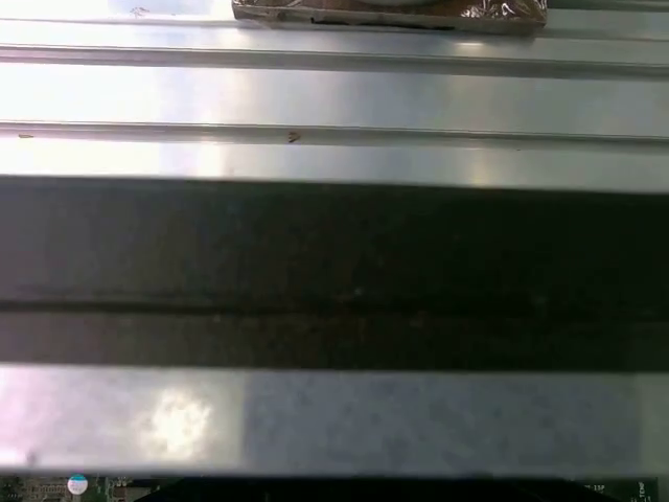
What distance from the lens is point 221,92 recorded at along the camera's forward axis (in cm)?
21.0

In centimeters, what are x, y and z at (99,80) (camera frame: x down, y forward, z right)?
(-8.9, 20.9, -11.8)

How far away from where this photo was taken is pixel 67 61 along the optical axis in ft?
0.69

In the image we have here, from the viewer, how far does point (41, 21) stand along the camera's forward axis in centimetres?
21.0

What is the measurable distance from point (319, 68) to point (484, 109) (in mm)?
88

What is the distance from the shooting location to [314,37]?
213mm

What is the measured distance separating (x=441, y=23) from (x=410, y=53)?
2.1 centimetres

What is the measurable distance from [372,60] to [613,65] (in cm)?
12.7

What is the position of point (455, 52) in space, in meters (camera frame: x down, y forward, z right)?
(-0.106, 0.214, 0.064)

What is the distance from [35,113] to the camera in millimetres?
206

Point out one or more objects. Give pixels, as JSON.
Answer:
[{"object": "case wall", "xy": [335, 272]}]

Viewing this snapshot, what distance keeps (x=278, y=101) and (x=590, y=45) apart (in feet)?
0.55

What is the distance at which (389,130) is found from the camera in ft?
0.69

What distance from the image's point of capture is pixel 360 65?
0.702 feet

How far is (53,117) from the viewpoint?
0.21 metres
